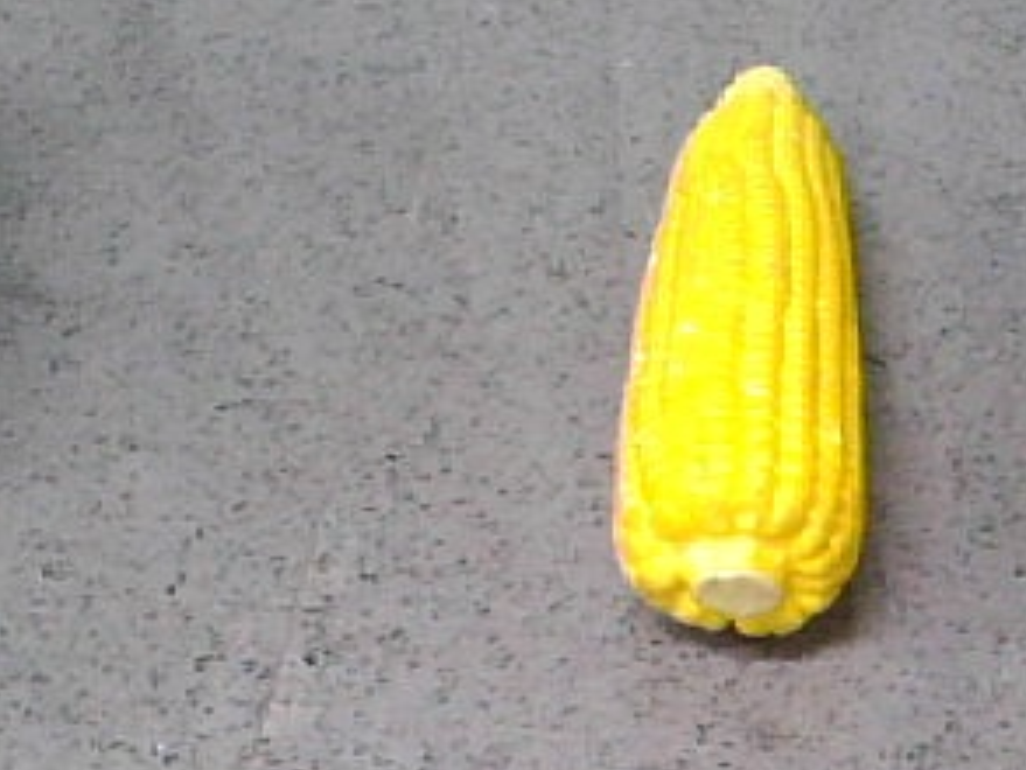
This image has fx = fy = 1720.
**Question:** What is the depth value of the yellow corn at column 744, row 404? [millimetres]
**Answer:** 345mm

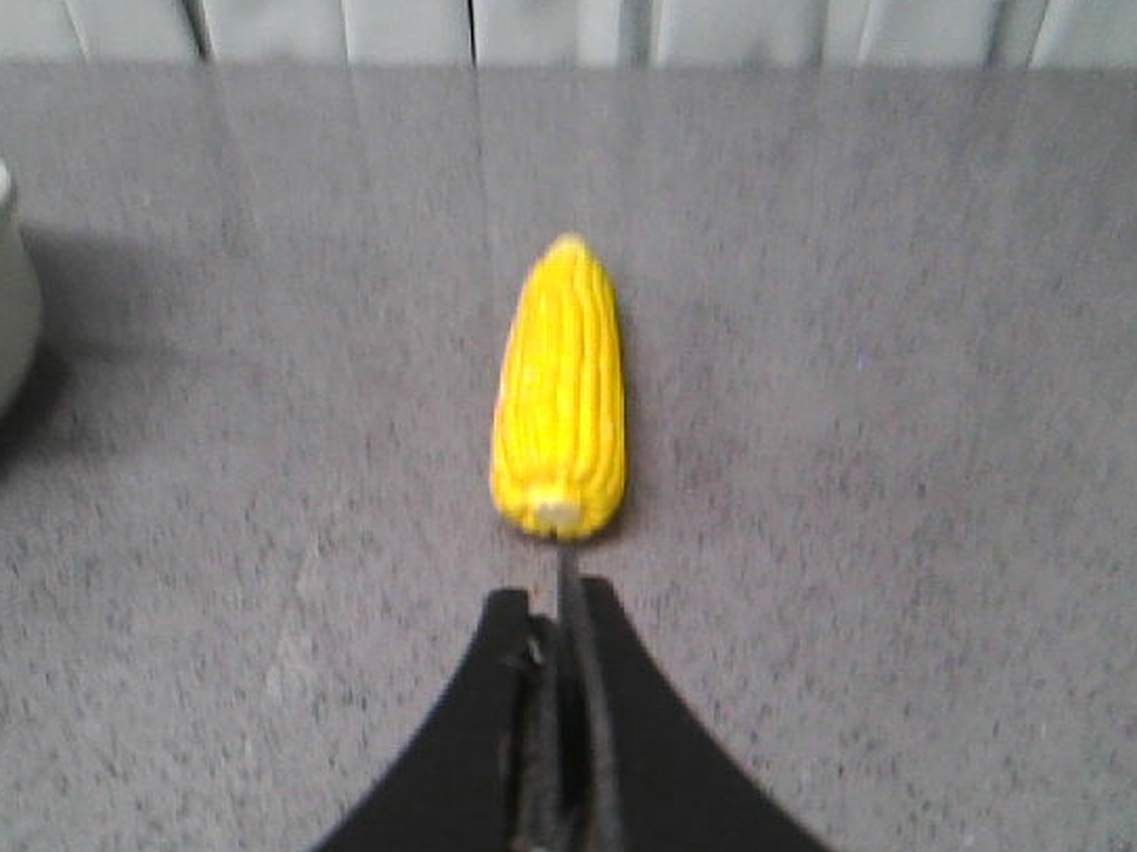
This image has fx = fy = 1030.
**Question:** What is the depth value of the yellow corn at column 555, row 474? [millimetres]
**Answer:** 370mm

